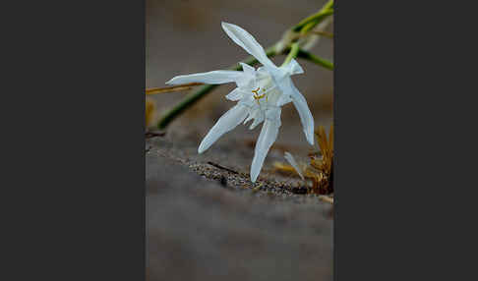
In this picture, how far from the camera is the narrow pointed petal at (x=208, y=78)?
450 millimeters or so.
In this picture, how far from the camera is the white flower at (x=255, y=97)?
443 millimeters or so.
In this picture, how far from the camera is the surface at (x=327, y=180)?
471 millimeters or so.
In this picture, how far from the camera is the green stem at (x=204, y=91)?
586 millimeters or so.
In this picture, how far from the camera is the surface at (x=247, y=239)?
415 millimeters or so.
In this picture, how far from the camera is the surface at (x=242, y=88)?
446 millimeters or so.
